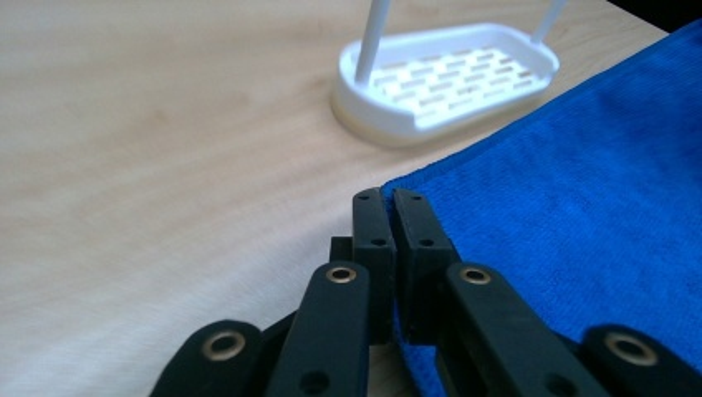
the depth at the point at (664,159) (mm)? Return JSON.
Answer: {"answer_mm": 204}
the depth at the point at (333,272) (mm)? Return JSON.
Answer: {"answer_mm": 72}
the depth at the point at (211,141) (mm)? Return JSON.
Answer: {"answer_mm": 167}
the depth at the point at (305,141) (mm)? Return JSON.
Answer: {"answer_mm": 180}
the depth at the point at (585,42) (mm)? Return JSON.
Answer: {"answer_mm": 346}
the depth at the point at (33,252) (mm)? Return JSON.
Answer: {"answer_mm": 120}
